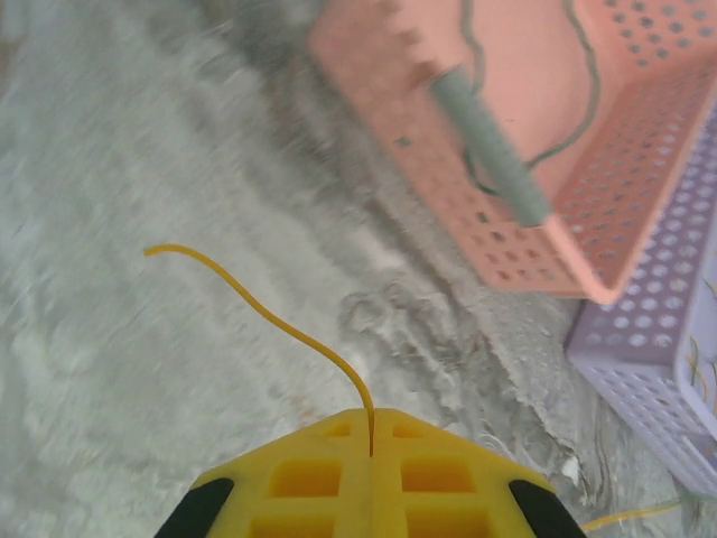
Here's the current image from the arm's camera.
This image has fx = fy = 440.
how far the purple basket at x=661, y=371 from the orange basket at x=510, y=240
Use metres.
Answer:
My estimate is 0.129 m.
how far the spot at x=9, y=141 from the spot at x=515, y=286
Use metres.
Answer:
My estimate is 0.258 m.
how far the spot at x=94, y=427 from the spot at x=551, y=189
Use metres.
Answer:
My estimate is 0.319 m.
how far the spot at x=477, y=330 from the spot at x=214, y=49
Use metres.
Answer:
My estimate is 0.219 m.
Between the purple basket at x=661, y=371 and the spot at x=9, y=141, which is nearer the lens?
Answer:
The spot at x=9, y=141 is in front.
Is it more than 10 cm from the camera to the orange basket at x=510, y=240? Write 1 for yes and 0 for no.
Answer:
1
